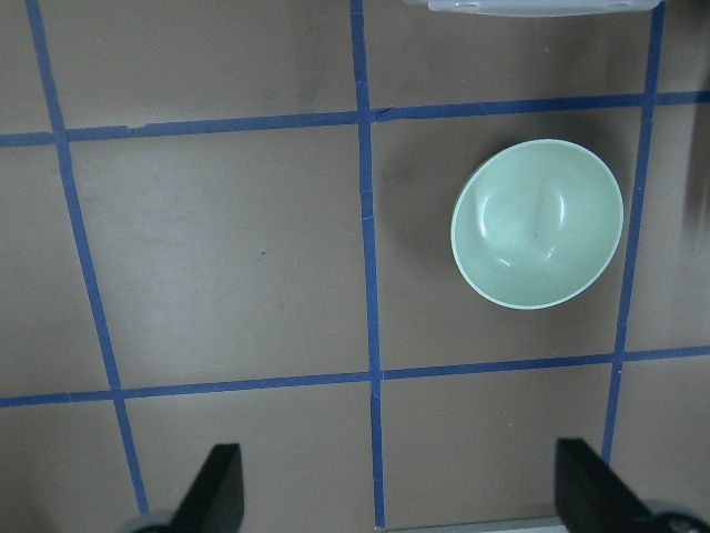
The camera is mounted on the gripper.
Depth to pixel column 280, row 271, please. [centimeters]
45.7

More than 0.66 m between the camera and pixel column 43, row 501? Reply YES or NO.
NO.

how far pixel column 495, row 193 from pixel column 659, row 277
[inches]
7.1

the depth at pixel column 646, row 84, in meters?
0.421

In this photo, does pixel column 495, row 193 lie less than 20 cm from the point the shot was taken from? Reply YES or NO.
NO.

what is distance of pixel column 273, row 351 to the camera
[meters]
0.482

